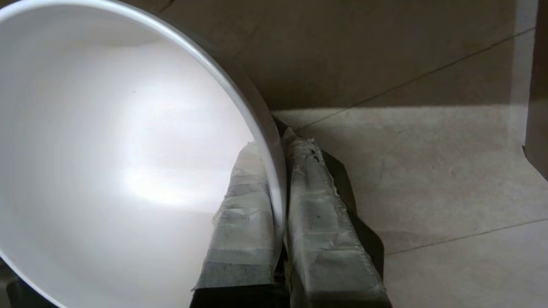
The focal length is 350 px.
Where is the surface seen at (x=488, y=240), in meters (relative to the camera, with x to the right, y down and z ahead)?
(0.417, 0.169, 0.709)

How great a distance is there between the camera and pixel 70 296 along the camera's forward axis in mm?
130

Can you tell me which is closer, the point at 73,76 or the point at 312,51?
the point at 73,76

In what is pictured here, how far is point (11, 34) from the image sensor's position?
0.100m

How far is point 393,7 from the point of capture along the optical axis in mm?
596

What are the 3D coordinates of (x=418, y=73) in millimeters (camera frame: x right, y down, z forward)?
(244, -137, 625)

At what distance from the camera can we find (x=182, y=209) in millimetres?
159

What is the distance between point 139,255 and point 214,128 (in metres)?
0.064

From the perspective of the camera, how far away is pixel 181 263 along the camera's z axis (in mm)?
147

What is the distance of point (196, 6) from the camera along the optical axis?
694 millimetres

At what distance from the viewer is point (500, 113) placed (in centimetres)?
61.7

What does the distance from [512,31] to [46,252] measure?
26.27 inches

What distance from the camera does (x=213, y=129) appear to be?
0.459 ft

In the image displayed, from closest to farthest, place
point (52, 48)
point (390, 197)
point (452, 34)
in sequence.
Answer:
point (52, 48) < point (452, 34) < point (390, 197)

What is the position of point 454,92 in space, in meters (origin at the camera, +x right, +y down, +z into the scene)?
(0.303, -0.104, 0.622)

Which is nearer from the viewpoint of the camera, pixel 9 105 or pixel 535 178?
pixel 9 105

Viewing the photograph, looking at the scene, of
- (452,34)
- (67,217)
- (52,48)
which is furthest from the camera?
(452,34)

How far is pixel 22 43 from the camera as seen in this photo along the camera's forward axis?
105 millimetres

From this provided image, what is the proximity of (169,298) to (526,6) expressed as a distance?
64.6 centimetres

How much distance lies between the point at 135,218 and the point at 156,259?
0.021 meters

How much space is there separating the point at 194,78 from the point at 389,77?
22.54 inches

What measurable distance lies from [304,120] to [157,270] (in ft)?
1.921
